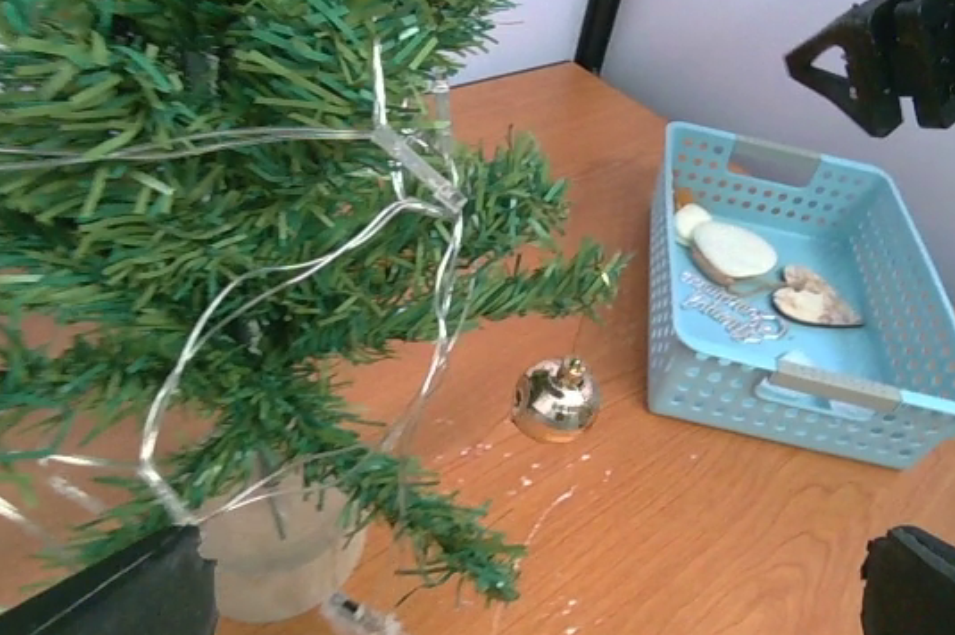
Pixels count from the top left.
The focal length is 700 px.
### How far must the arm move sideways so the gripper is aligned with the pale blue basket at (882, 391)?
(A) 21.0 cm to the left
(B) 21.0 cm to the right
B

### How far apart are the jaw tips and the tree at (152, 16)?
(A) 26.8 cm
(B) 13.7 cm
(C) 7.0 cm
B

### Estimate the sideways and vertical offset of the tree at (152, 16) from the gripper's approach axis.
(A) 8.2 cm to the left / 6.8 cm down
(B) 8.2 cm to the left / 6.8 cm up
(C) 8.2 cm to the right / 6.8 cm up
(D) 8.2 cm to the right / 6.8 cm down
B

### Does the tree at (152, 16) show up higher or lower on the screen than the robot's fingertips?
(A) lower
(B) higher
B

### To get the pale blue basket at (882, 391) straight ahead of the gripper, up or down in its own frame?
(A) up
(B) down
B

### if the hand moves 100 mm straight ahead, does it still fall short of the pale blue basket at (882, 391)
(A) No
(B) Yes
B

